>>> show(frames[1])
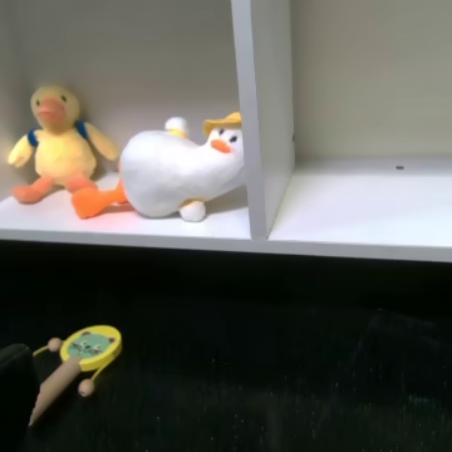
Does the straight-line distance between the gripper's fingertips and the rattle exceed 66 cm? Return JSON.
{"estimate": false}
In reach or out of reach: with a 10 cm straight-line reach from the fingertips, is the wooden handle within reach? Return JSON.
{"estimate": false}
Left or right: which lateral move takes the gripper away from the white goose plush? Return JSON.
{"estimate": "right"}
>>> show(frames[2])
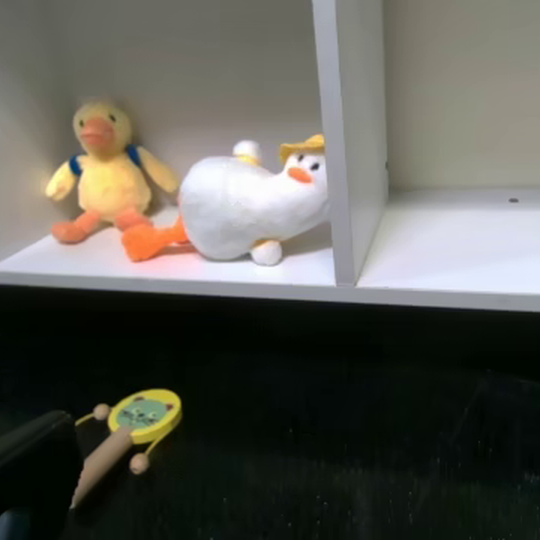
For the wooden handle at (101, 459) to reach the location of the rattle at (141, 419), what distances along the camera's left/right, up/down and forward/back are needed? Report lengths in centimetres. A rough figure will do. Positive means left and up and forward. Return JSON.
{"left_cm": -1, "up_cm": 2, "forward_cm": 3}
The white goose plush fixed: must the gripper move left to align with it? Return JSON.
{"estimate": true}
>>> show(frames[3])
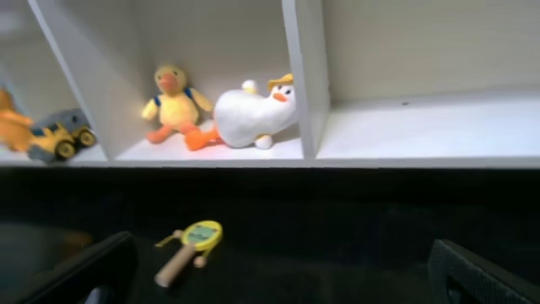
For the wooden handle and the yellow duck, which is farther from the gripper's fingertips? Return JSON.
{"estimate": "yellow duck"}
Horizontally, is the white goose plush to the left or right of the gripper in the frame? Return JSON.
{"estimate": "left"}
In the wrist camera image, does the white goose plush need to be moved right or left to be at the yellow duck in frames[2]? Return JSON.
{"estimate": "left"}
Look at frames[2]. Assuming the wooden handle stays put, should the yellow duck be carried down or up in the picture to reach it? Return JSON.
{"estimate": "down"}
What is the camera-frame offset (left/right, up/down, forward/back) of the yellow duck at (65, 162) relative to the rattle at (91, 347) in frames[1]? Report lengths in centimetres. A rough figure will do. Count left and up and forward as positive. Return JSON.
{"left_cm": 6, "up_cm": 17, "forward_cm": 11}
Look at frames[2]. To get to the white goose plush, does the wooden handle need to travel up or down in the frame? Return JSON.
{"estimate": "up"}
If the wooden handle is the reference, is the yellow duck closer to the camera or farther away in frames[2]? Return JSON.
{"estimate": "farther"}
